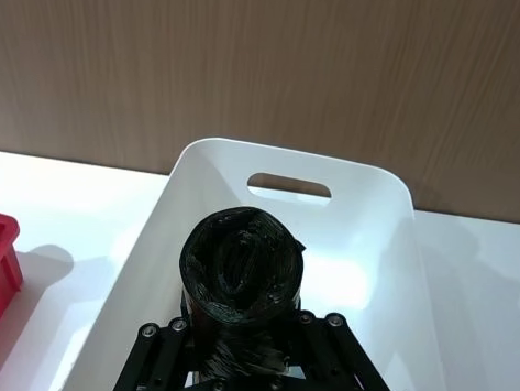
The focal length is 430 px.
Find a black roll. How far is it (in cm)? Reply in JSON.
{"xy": [242, 265], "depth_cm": 13.5}
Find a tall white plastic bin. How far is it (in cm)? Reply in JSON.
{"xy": [364, 272], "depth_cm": 40.6}
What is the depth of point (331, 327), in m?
0.137
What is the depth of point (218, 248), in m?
0.138
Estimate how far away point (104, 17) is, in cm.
42.2
